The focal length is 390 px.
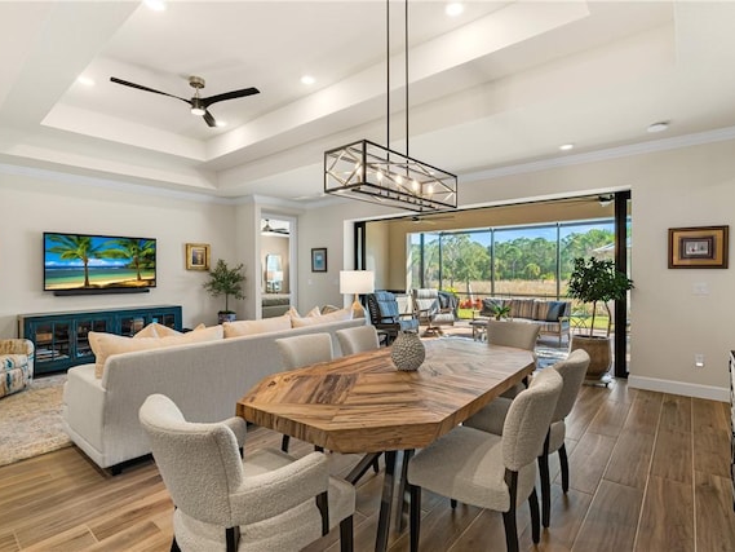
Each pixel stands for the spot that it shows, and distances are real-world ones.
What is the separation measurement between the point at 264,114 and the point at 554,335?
575 centimetres

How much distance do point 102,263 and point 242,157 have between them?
260cm

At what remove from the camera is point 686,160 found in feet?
12.7

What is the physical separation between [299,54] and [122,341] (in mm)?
2699

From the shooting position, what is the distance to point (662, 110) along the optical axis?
127 inches

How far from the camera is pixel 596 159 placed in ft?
14.6

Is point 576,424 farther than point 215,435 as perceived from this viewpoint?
Yes

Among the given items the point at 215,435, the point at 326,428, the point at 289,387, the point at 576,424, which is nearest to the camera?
the point at 215,435

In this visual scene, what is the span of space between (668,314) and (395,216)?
394 centimetres

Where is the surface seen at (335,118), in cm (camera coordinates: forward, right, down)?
(405, -33, -162)

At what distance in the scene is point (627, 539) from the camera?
6.08ft

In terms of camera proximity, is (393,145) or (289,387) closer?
(289,387)

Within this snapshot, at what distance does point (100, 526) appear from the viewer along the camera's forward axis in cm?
206

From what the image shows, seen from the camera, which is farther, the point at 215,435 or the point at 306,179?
the point at 306,179

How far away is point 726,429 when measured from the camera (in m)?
3.06

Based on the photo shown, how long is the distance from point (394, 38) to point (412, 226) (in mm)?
6549

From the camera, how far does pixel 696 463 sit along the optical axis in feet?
8.38

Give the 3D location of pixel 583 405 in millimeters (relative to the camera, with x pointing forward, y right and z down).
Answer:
(3695, 2079, 1243)

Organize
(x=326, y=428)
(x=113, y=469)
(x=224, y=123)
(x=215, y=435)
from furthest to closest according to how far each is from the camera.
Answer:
(x=224, y=123) → (x=113, y=469) → (x=326, y=428) → (x=215, y=435)

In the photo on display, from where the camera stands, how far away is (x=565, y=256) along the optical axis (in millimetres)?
7733

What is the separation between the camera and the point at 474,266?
30.2 ft

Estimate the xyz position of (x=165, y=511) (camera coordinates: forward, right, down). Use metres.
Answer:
(2.18, -1.10, 1.29)

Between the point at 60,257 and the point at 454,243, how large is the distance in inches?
298
